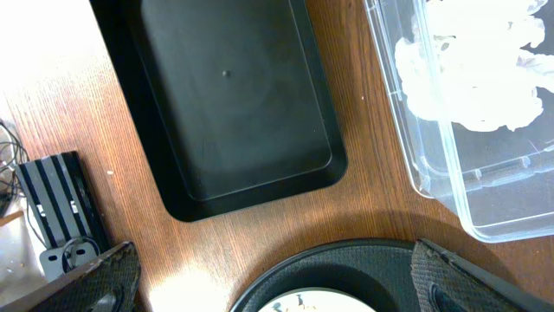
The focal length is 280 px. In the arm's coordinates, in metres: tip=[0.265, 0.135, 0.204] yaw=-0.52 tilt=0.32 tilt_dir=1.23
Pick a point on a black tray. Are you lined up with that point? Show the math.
Black tray: pixel (216, 61)
Spot straight below the gripper: (288, 159)
Offset right in the picture ≈ -0.077 m
Offset up in the picture ≈ 0.104 m
Picture right, in the arm's axes = (cos(yaw), sin(yaw)) = (cos(-0.52), sin(-0.52)) = (0.868, -0.497)
Picture up, in the arm's axes = (-sin(yaw), cos(yaw)) = (0.497, 0.868)
Move = offset right × picture right + offset up × picture up = -0.077 × (0.868, -0.497) + 0.104 × (0.497, 0.868) = (-0.015, 0.129) m
Goal = tip + move = (0.265, 0.135) + (-0.015, 0.129) = (0.250, 0.264) m
Distance to move = √((-0.015)² + 0.129²) = 0.130 m
Lined up (within 0.02 m)? 0.130 ≥ 0.02, so no
